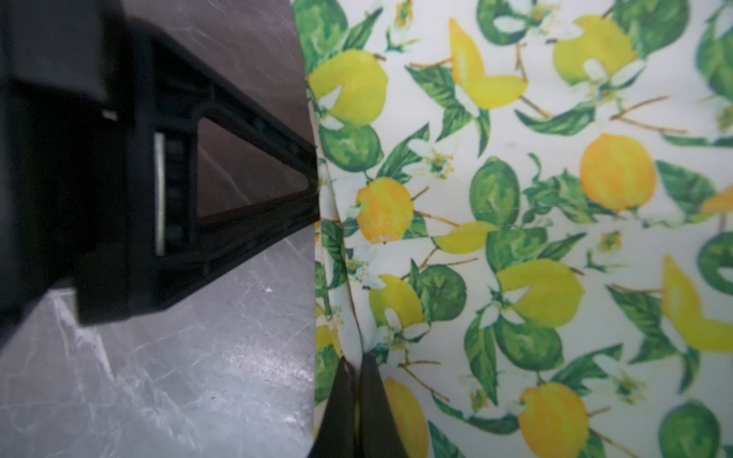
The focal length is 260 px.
Question: To aim at the cloth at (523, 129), where should the TCP go, across and up or down (centimetres)? A rough figure will do.
Answer: 7cm right / 7cm up

Question: How far away along the pointing direction is the cloth from the gripper fingertips (centimetres)? A rough figure will do.
Answer: 4cm

